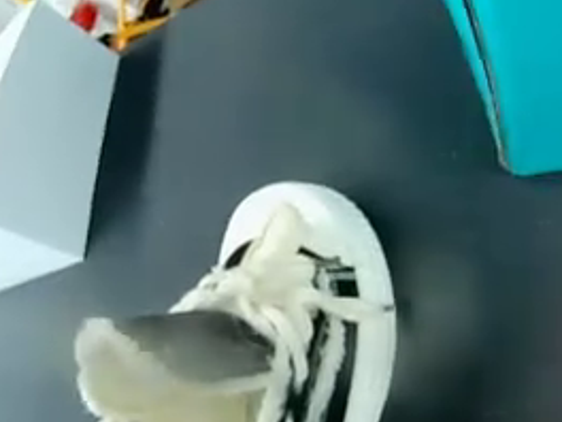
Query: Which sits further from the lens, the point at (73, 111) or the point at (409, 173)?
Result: The point at (73, 111) sits farther back.
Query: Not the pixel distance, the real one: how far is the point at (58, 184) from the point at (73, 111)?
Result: It's about 3.7 inches.
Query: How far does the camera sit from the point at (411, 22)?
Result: That's 12.3 inches.
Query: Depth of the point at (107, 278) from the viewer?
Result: The depth is 14.9 inches.
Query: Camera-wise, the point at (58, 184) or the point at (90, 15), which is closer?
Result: I'd say the point at (58, 184).
